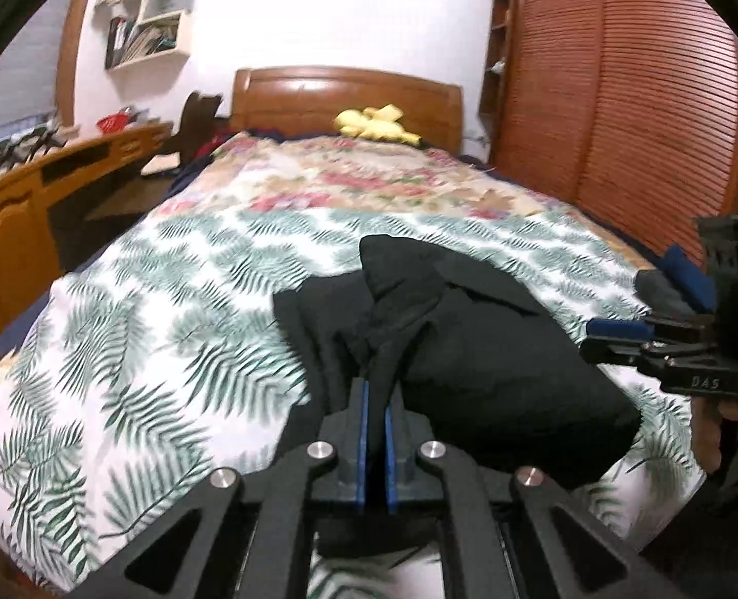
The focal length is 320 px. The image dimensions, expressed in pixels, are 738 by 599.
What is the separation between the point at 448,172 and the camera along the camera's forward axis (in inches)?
51.81

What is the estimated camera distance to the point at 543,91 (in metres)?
1.16

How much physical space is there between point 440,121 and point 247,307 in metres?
1.97

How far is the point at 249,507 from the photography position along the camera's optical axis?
59 millimetres

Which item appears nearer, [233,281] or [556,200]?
[233,281]

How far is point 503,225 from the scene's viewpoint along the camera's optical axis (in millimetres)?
766

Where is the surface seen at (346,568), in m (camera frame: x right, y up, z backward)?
(-0.014, -0.159, -0.134)

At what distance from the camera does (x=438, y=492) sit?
0.205ft

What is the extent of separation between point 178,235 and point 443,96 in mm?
1939

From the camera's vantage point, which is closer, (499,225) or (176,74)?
(499,225)

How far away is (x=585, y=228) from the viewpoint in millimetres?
728

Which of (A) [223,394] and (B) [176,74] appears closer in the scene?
(A) [223,394]

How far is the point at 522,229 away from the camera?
2.464 ft

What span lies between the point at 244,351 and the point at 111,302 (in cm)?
21.8

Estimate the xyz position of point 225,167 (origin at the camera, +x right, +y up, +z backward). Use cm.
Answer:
(-58.7, 54.1, -110.9)

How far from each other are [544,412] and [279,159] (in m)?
1.39

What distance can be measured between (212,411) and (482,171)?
163.7 centimetres

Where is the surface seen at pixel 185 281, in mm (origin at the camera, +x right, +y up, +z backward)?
(-266, 28, -400)

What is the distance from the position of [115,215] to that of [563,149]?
1.92m

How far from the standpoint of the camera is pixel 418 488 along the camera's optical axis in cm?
6.4

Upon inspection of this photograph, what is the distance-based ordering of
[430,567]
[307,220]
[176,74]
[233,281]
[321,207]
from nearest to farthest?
[430,567] < [233,281] < [307,220] < [321,207] < [176,74]

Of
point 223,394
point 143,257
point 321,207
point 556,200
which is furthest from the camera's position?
point 556,200

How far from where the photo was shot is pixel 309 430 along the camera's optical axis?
0.635 feet
